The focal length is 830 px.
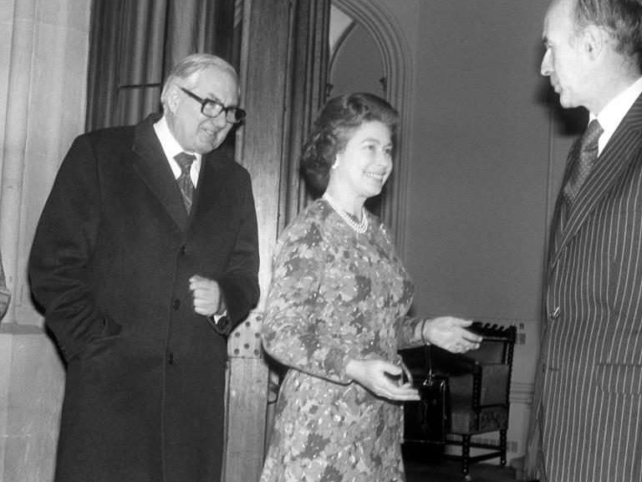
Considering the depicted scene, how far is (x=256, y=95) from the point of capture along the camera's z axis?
3.23 m

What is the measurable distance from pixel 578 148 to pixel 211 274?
44.7 inches

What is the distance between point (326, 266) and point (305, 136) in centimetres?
104

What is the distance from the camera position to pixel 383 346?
2.43 metres

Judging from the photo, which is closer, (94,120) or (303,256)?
(303,256)

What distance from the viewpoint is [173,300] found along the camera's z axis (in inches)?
95.4

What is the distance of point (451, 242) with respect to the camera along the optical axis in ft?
28.7

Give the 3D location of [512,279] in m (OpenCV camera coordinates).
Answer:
(1.88, 0.37, 8.22)

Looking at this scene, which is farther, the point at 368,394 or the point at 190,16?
the point at 190,16

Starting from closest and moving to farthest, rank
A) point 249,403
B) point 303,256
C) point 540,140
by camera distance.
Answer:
point 303,256 < point 249,403 < point 540,140

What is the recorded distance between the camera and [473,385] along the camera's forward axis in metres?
6.94

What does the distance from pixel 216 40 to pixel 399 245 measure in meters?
5.76

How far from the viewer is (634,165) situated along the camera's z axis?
1.77 metres

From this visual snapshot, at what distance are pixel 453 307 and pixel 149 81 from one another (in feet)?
18.8

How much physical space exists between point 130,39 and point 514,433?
5.69 m

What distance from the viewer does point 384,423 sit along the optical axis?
2.41 m

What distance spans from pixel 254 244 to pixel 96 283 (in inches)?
21.9

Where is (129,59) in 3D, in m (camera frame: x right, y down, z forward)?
(-0.83, -0.78, 3.56)

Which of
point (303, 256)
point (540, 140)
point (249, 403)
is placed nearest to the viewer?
point (303, 256)

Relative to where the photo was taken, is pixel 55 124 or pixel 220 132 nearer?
pixel 220 132

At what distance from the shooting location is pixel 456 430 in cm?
687

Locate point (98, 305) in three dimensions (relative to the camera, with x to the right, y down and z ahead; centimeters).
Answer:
(-64, 19, 238)

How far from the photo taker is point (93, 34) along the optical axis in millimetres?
3627
